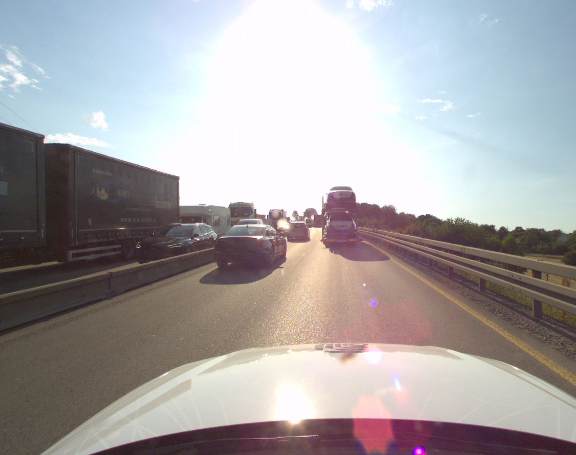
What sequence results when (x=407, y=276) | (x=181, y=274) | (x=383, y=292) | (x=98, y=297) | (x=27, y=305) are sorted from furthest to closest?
(x=181, y=274)
(x=407, y=276)
(x=98, y=297)
(x=383, y=292)
(x=27, y=305)

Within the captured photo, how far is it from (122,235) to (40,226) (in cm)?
365

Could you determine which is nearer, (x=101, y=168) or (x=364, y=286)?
(x=364, y=286)

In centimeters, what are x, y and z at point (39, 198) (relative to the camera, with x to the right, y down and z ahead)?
(-678, -82, 1041)

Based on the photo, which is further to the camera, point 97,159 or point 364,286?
point 97,159

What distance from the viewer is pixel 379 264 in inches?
442

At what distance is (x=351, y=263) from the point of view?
11617mm

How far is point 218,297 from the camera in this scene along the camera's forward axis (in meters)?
7.00

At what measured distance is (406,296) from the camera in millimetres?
6349

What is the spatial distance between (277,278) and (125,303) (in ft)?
11.3

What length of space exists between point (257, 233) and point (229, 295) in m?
3.93

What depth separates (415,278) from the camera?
8.29 meters

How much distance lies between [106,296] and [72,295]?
768mm

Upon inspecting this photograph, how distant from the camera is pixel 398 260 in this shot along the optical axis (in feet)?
39.4

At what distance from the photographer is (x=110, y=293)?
752 cm

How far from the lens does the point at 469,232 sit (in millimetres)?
72406

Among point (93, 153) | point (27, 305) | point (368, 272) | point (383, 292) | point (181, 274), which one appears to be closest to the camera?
point (27, 305)

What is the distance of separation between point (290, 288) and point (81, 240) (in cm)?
805

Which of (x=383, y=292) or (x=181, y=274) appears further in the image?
(x=181, y=274)

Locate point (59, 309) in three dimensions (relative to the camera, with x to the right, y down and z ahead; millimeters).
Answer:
(-3743, 1356, 6256)

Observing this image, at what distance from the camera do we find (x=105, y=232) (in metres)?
13.2

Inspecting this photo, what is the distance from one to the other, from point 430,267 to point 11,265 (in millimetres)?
12474

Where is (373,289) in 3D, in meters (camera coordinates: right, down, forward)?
(1.93, 1.33, 7.10)
